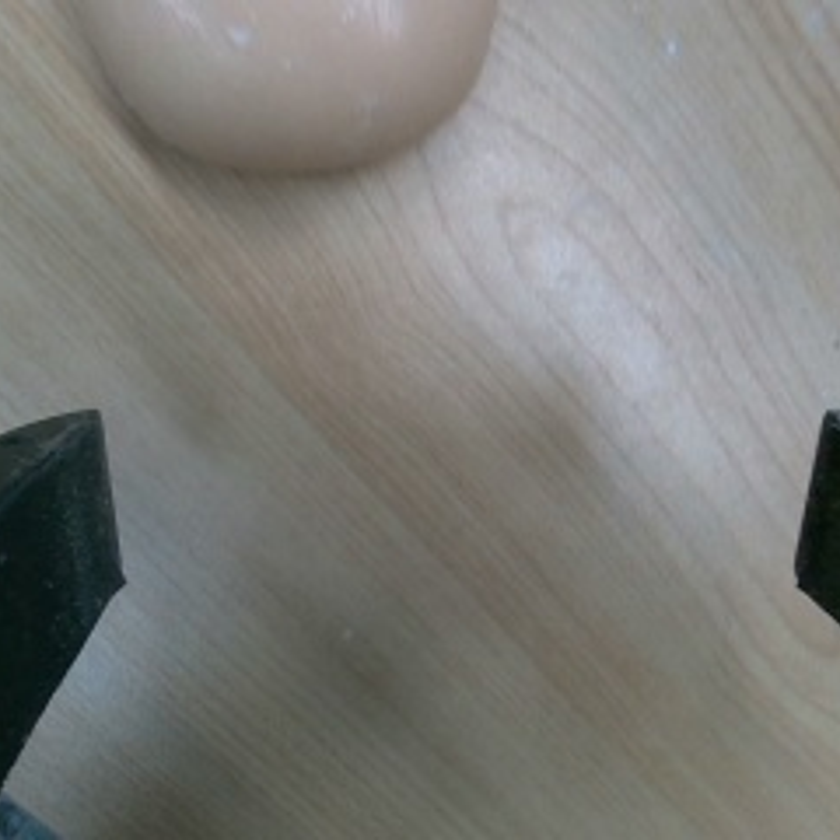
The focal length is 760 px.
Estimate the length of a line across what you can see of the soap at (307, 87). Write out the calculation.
Real span ≈ 4.7 cm
Endpoints: (113, 87), (470, 87)
Span in the image = 470 - 113 = 357 px
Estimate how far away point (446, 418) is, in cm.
12.3
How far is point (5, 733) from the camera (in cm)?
6.8
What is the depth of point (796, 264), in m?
0.13
